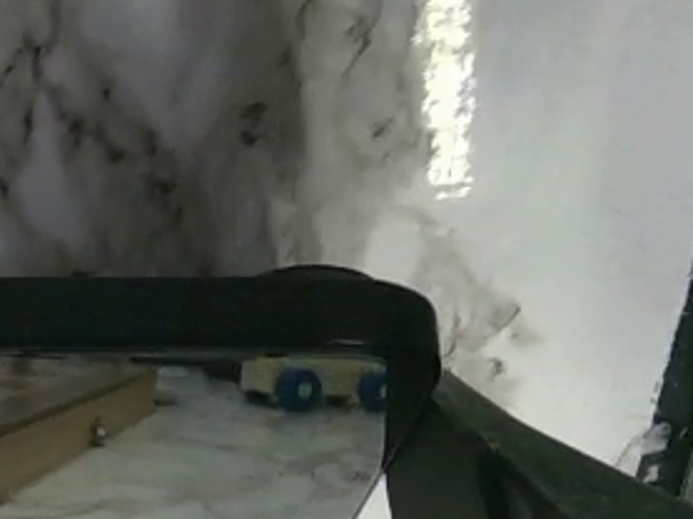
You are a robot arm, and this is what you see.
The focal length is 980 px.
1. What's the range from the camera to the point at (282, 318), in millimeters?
106
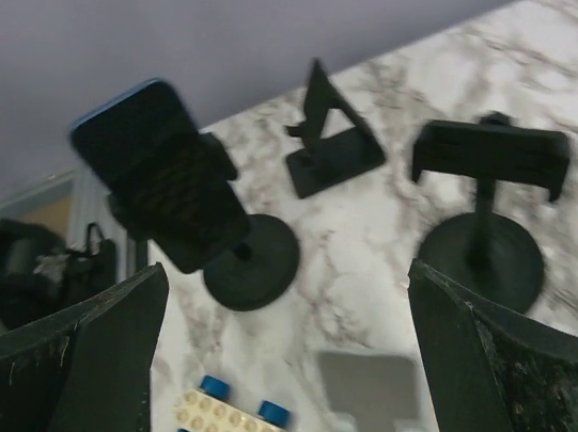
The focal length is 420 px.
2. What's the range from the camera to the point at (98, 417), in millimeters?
102
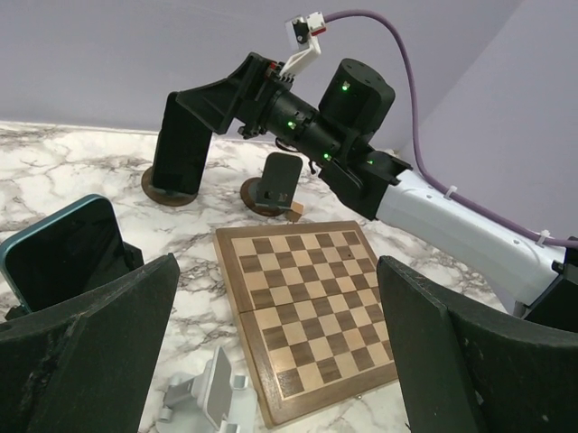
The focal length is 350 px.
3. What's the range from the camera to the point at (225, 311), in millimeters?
500
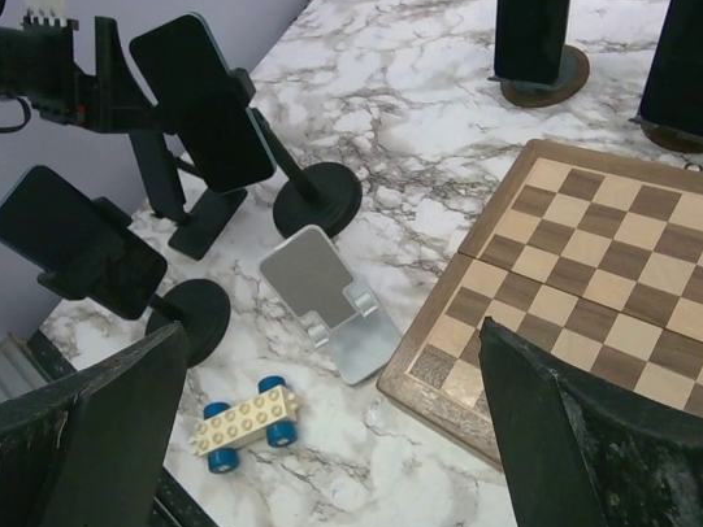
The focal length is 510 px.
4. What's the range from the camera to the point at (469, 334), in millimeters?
423
